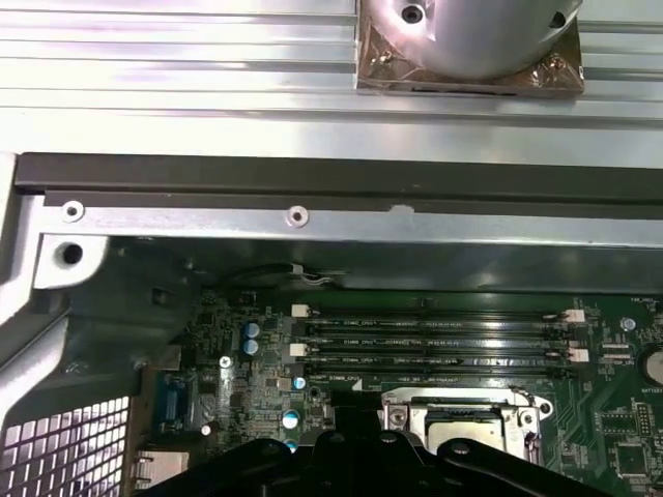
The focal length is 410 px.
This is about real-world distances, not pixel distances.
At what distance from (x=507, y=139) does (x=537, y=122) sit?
0.025 metres

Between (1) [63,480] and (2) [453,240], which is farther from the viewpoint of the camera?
(1) [63,480]

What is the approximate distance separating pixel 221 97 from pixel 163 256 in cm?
17.3

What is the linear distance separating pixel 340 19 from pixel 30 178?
27.3 centimetres

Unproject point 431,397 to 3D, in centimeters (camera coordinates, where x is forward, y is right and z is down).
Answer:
(22.5, 5.5, 7.9)

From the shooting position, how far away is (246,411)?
226mm

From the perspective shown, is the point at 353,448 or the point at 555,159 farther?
the point at 555,159

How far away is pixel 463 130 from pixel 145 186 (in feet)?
0.799

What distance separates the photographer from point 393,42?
0.937ft

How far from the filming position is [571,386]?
22.9 centimetres

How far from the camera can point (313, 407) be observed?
22.6 centimetres

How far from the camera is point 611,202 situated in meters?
0.092

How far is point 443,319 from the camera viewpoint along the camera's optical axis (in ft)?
0.772

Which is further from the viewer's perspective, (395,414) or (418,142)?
(418,142)

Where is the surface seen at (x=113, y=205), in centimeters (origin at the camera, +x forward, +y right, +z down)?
(9.2, -4.9, -1.1)

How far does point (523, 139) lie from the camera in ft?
0.927

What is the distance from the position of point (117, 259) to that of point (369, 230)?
7.7 cm

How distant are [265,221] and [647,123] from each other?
1.035ft

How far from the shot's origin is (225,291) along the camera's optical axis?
239 millimetres

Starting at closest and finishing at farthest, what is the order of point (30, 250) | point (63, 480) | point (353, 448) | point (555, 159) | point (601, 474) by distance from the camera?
point (30, 250) < point (353, 448) < point (63, 480) < point (601, 474) < point (555, 159)

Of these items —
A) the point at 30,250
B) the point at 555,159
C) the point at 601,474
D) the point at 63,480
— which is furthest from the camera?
the point at 555,159

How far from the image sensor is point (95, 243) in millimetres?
91

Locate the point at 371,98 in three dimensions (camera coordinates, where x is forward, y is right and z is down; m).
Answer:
(0.286, 0.028, -0.108)
